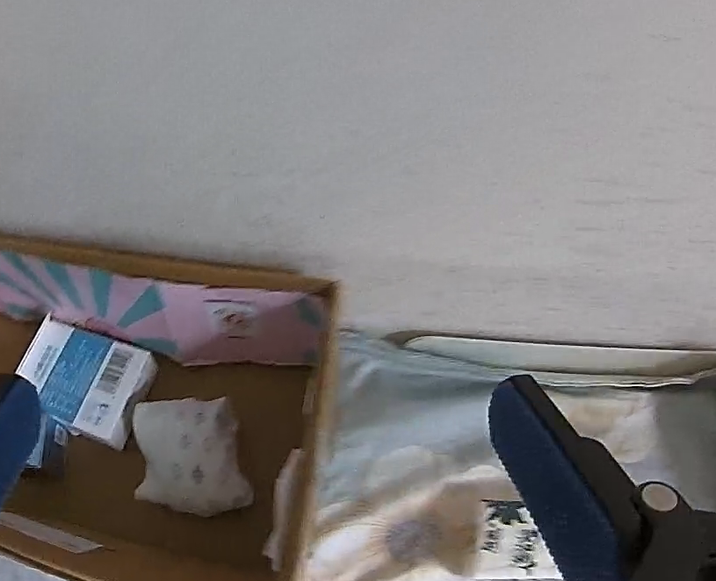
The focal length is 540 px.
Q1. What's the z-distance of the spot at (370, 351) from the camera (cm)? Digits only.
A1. 33.8

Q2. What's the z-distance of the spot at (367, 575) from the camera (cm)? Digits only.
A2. 27.4

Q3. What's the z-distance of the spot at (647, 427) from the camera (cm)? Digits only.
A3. 31.2

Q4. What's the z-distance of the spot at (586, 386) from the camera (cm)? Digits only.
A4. 32.5

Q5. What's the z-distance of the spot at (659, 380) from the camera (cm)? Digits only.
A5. 32.0

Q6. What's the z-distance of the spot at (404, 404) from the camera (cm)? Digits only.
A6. 32.9

